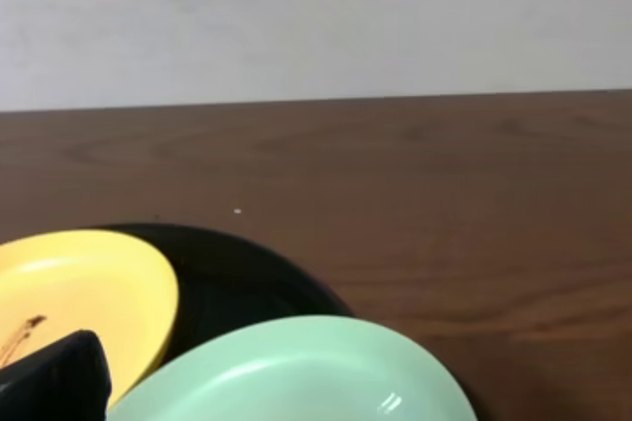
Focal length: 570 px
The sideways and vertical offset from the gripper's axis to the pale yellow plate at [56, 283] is 21.6 centimetres left and 14.9 centimetres down.
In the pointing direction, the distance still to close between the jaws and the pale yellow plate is 23.8 centimetres.
